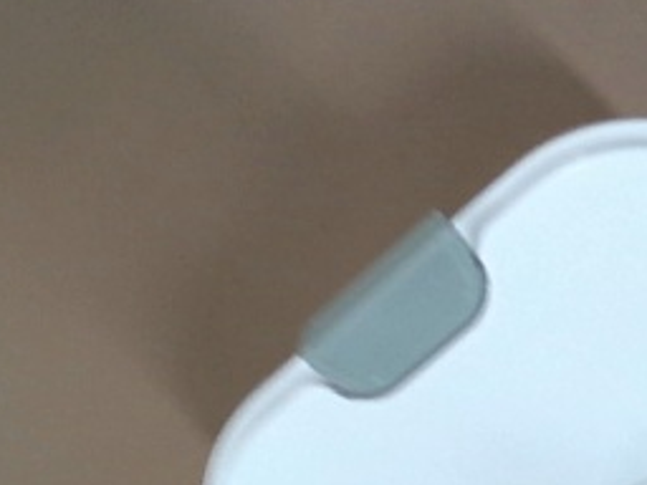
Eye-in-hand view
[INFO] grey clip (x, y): 400,306
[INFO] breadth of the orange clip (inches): not visible
